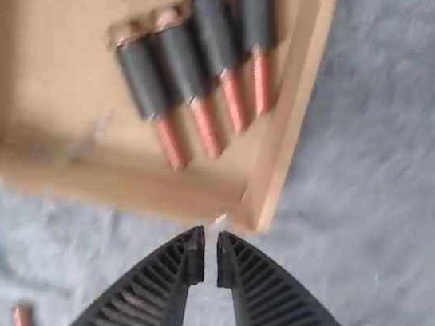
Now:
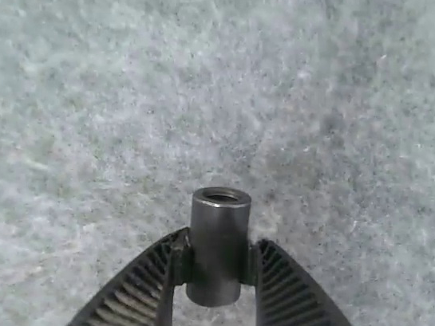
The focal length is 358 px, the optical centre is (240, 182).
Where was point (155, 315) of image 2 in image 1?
on the gripper
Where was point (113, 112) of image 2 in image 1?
hidden
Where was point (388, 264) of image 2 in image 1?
out of view
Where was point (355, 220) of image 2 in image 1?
out of view
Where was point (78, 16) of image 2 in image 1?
hidden
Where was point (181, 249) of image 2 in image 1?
on the gripper
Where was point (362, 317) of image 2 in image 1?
out of view
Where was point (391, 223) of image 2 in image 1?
out of view
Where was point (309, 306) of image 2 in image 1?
on the gripper
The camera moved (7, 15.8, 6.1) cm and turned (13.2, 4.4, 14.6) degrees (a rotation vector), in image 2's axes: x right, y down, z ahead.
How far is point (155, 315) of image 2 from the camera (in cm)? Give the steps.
Match in image 1: it moves with the camera, so can't triangulate
Estimated depth ≈ 8.9 cm
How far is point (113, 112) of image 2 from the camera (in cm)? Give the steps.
Match in image 1: hidden, so can't triangulate
Estimated depth ≈ 13.9 cm
